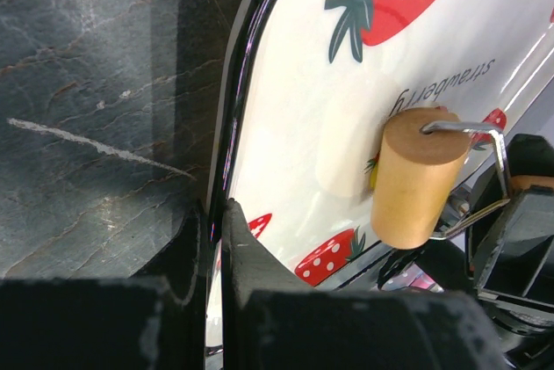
Operator: Could you tell me how long the wooden roller @ (420,161) is in the real world, in inches?
Robot: 3.5 inches
